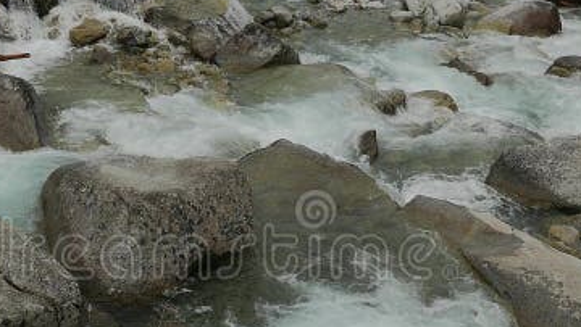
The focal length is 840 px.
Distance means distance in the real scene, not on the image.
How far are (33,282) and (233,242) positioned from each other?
352cm

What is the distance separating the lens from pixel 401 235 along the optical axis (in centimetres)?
1291

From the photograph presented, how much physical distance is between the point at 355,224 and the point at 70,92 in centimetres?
712

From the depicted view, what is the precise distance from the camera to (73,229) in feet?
36.0

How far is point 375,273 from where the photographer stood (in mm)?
12163

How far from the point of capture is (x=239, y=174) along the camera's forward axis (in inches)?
478

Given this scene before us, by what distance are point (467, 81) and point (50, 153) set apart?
11181 mm

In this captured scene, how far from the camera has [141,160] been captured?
12.1 meters

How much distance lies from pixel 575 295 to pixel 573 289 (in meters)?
0.14

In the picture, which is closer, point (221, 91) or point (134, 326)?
point (134, 326)

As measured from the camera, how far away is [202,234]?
445 inches

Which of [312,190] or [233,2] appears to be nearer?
[312,190]

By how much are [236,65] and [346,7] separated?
8.04m

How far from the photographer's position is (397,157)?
55.0ft

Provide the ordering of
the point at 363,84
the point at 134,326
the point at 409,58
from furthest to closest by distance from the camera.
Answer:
the point at 409,58 → the point at 363,84 → the point at 134,326

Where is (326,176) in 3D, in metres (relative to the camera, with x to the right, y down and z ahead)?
(0.58, 0.22, 14.02)

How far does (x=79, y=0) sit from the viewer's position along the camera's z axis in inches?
837

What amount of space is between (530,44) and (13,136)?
619 inches

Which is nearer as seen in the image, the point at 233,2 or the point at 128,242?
the point at 128,242

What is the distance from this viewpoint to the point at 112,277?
1056cm

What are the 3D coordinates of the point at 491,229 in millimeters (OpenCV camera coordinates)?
(3029, 1021, 13093)

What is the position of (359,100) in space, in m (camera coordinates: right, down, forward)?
(1.44, -1.33, 18.46)

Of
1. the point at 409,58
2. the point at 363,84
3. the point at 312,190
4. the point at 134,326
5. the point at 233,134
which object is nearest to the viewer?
the point at 134,326
